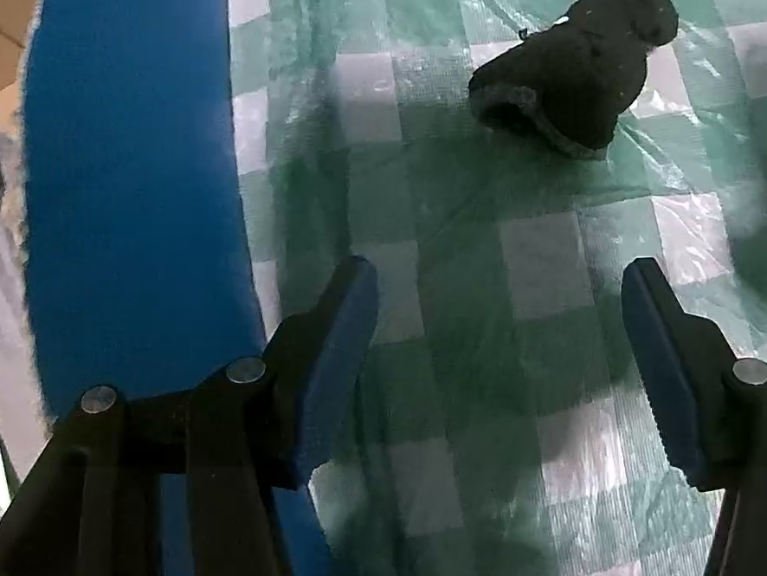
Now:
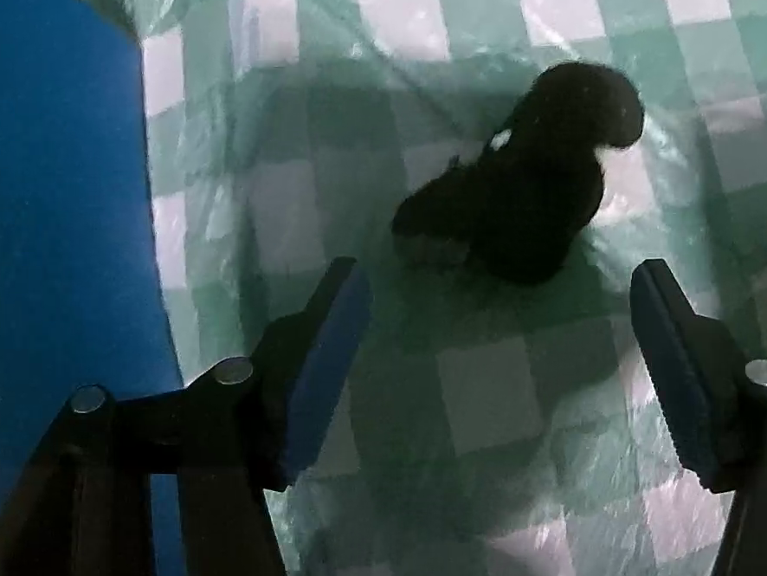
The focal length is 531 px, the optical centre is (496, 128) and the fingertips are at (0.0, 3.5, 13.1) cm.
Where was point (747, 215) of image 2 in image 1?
out of view
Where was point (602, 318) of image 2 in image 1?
[646, 198]
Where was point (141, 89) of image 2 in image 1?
[226, 6]
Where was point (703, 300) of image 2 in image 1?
[735, 193]
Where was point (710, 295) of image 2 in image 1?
[741, 188]
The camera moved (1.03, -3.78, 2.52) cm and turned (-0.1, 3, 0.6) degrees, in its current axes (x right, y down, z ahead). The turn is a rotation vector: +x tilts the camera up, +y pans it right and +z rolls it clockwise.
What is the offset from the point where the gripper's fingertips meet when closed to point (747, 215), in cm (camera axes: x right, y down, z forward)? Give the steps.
In image 1: out of view, so can't triangulate
Depth ≈ 18.3 cm
Right of the camera ≈ 9.5 cm
Down from the camera ≈ 3.3 cm
Offset = (right, down, depth) - fingertips = (9.5, 3.3, 18.3) - (0.0, 3.5, 13.1) = (9.5, -0.2, 5.2) cm
Between the fingers? no
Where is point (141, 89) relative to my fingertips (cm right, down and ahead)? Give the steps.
In image 1: (226, 6)
Lens distortion: too large to triangulate
Depth ≈ 17.7 cm
Right of the camera ≈ -14.1 cm
Down from the camera ≈ -1.6 cm
Offset = (right, down, depth) - fingertips = (-14.1, -1.6, 17.7) - (0.0, 3.5, 13.1) = (-14.1, -5.1, 4.6) cm
Between the fingers? no
